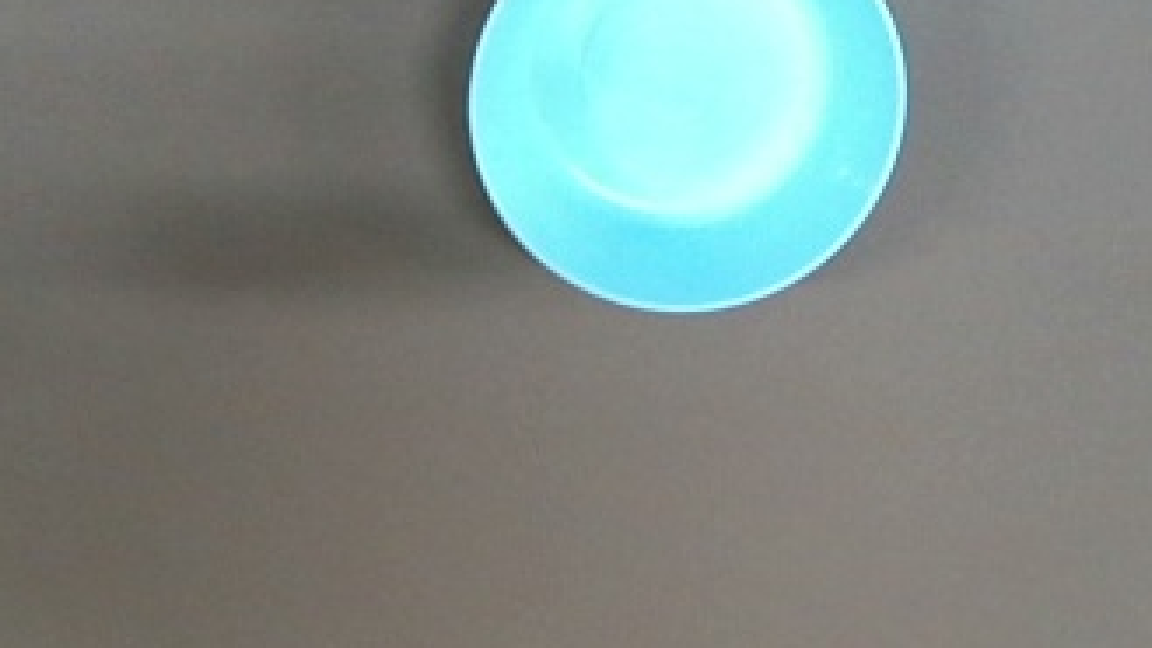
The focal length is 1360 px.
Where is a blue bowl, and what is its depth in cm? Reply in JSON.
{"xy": [688, 103], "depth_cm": 42.0}
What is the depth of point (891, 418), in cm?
45.0
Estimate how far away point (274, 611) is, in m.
0.482
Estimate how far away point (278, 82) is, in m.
0.427
